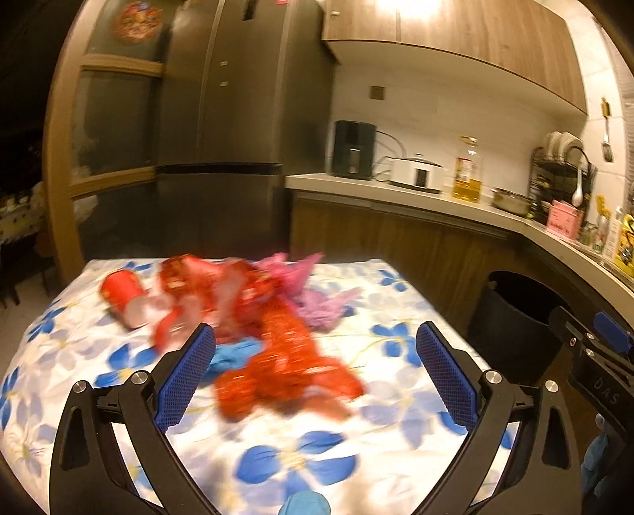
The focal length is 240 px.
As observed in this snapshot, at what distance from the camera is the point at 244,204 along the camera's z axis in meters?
0.91

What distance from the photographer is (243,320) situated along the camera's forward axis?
273mm

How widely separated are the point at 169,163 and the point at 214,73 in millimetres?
480

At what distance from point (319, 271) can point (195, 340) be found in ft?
1.50

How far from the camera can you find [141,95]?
831 millimetres

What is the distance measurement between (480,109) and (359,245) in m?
1.17

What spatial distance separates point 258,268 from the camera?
29.4cm

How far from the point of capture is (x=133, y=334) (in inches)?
10.10

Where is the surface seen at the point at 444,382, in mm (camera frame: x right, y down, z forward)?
(51, 48, 78)

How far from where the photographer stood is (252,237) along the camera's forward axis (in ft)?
3.14

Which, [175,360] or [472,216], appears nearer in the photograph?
[175,360]

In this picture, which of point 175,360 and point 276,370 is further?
point 276,370

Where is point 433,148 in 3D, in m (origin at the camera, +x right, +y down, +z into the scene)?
(0.684, -0.643, 1.196)

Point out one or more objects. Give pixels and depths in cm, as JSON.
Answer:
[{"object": "crinkled red plastic wrapper", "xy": [285, 364], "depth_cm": 20.4}, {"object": "crumpled pink plastic bag", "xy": [313, 293], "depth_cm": 35.4}, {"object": "red paper cup", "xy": [121, 295], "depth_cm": 25.6}]

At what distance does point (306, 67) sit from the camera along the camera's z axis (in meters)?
0.83

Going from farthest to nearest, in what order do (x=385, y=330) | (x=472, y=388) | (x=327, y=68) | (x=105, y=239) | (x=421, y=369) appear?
(x=327, y=68), (x=105, y=239), (x=385, y=330), (x=421, y=369), (x=472, y=388)

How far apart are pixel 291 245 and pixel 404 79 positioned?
1190 mm

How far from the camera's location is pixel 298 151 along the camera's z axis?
3.287 feet
